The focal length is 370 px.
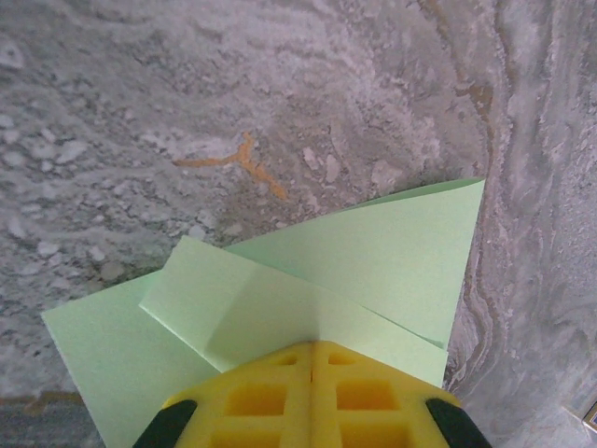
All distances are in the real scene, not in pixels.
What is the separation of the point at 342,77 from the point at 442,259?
0.212ft

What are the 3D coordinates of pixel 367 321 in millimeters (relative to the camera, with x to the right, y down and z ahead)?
(17, 26, 99)

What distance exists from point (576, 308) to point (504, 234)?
0.113 metres

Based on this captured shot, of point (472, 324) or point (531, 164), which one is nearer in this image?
point (531, 164)

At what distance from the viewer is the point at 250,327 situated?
0.077 m

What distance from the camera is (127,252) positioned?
59 millimetres

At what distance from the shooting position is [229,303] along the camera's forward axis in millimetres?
72

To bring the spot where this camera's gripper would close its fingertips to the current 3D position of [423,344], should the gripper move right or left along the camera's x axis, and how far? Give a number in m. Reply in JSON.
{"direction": "right", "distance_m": 0.039}

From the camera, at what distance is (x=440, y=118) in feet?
0.279

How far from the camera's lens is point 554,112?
10.9 cm

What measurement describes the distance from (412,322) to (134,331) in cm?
8.0

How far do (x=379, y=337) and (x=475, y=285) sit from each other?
1.70 inches

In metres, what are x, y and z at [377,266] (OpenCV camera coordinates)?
(0.019, 0.011, 0.093)

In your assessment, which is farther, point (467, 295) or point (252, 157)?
point (467, 295)

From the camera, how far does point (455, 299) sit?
120 mm

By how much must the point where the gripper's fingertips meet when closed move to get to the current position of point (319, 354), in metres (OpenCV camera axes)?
(0.002, -0.006, -0.012)

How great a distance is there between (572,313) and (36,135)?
23.5cm

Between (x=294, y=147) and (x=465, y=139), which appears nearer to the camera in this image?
(x=294, y=147)

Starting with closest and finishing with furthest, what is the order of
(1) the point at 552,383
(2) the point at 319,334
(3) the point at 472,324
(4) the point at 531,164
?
1. (2) the point at 319,334
2. (4) the point at 531,164
3. (3) the point at 472,324
4. (1) the point at 552,383

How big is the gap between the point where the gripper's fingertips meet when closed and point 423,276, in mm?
41

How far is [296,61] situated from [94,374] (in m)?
0.064

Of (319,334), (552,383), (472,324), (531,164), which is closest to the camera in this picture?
(319,334)

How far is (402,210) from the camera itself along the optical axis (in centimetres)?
9.0

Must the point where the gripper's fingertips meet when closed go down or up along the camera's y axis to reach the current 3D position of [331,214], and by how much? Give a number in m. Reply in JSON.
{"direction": "up", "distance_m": 0.037}

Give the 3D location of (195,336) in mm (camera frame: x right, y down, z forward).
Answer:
(-21, 22, 71)

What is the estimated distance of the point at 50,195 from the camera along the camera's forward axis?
0.051 meters

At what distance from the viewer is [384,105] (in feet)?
0.246
